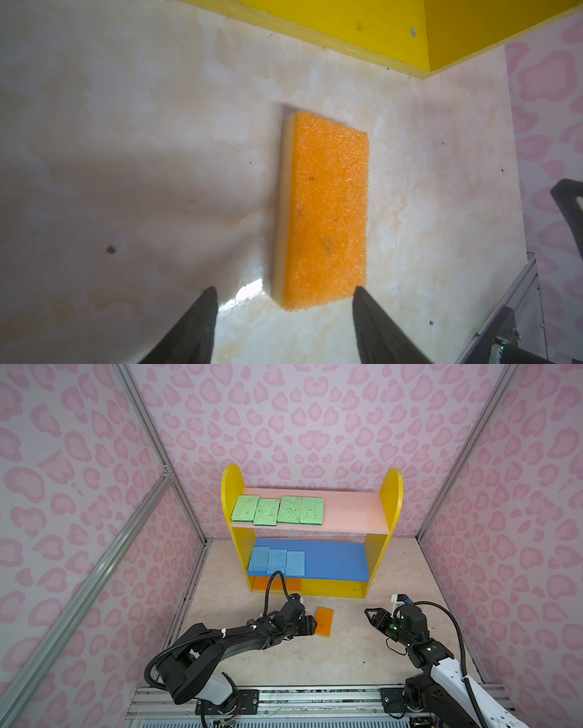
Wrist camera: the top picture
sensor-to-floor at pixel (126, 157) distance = 10 cm
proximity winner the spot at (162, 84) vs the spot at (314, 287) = the spot at (162, 84)
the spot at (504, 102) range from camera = 40 cm
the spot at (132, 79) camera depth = 10 cm
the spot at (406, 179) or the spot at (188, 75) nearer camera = the spot at (188, 75)
